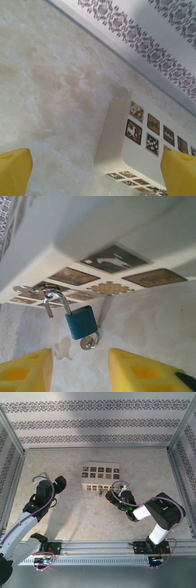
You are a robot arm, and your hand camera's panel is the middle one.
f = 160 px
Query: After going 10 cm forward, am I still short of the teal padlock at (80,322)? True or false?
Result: False.
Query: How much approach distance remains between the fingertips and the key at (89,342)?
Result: 0.05 m.
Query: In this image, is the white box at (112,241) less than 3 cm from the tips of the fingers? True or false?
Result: False.
